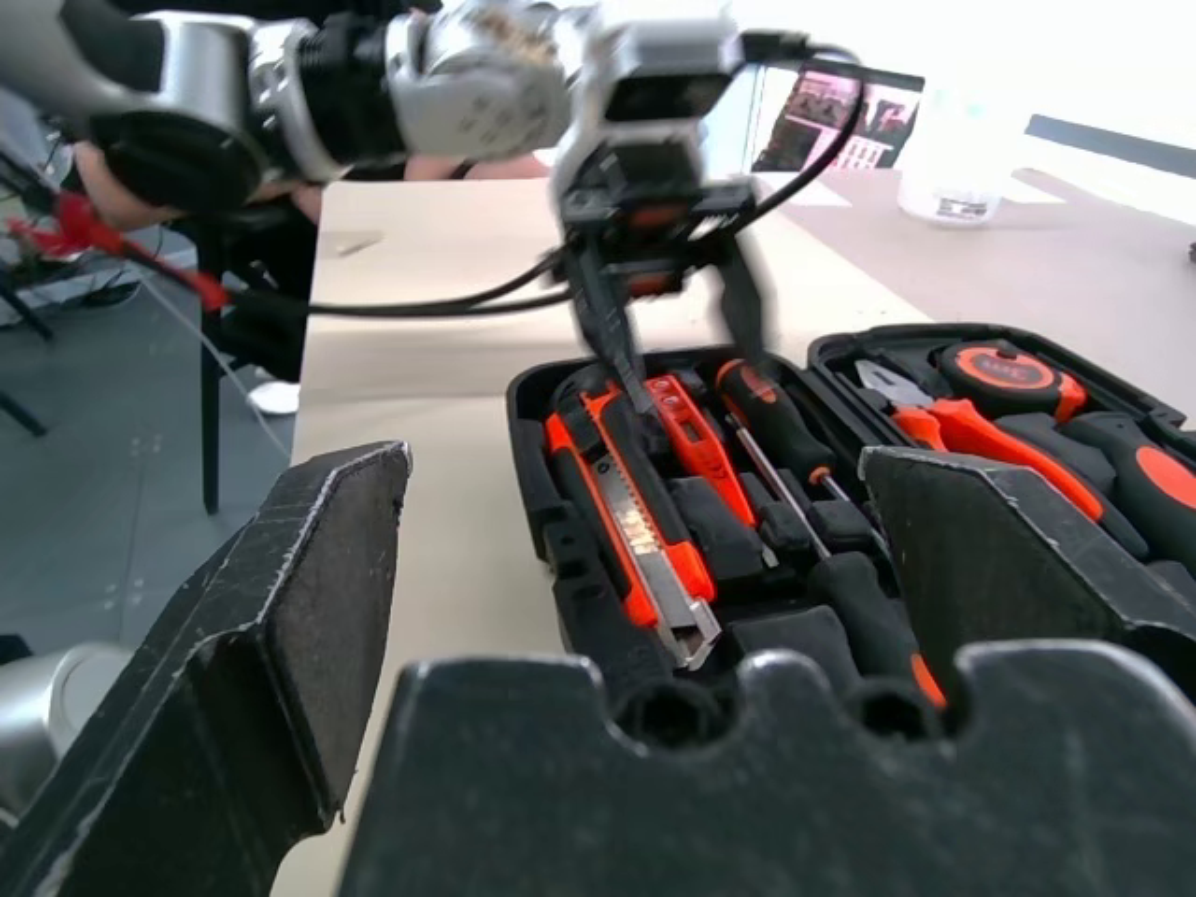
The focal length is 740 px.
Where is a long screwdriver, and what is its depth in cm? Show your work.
Position in the image: (761, 406)
Edge pixels: (767, 451), (802, 420)
Size in the image = √((802 - 767)² + (451 - 420)²) = 47 px
Real size ≈ 2.0 cm
Depth = focal length · real size / size in the image = 740 · 2.0 / 47 = 31.5 cm
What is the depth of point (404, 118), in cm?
30.9
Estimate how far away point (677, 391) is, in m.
0.33
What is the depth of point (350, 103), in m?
0.30
